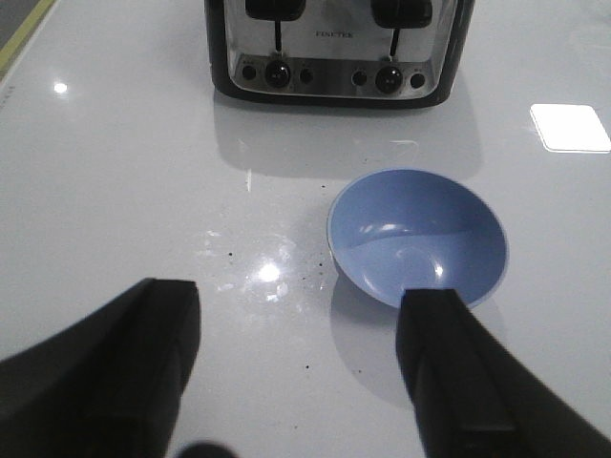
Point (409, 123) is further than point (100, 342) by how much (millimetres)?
It's 434 millimeters farther away.
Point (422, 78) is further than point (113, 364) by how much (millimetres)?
It's 400 millimeters farther away.
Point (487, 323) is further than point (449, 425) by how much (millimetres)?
It's 293 millimeters farther away.
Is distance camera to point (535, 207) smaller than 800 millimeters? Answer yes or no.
Yes.
